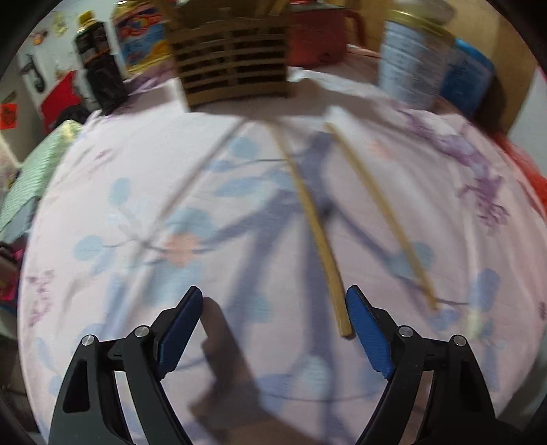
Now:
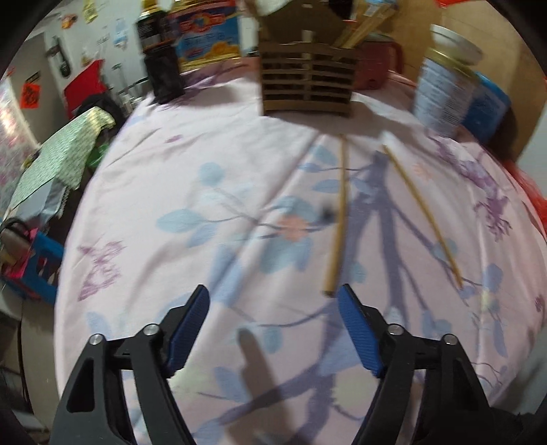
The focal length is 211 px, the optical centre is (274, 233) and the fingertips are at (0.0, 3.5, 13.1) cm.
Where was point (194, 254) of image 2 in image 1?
[96, 282]
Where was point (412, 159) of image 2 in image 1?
[369, 137]
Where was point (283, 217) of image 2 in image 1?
[172, 237]
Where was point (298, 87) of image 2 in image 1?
[222, 72]
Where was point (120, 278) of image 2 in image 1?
[52, 306]
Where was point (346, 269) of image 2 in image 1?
[242, 302]
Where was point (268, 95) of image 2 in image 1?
[191, 88]
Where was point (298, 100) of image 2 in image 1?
[224, 87]
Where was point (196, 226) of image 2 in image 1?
[98, 252]
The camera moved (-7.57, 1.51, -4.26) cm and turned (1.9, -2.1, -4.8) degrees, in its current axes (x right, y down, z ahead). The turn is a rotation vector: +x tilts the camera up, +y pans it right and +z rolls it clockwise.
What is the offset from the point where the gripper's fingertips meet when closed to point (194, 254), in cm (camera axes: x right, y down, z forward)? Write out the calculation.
Same point in image 1: (96, 282)
Lens distortion: too large to triangulate
Estimated depth ≈ 16.6 cm
Right of the camera ≈ -6.7 cm
Down from the camera ≈ 1.7 cm
Offset = (right, down, depth) − fingertips = (-6.7, 1.7, 16.6) − (0.0, 3.5, 13.1) = (-6.7, -1.8, 3.5) cm
Between the fingers? no
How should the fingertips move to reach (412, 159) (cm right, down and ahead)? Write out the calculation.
Same point in image 1: (369, 137)
Lens distortion: too large to triangulate
Estimated depth ≈ 22.9 cm
Right of the camera ≈ 18.8 cm
Down from the camera ≈ -10.0 cm
Offset = (right, down, depth) − fingertips = (18.8, -10.0, 22.9) − (0.0, 3.5, 13.1) = (18.8, -13.5, 9.8) cm
Between the fingers? no
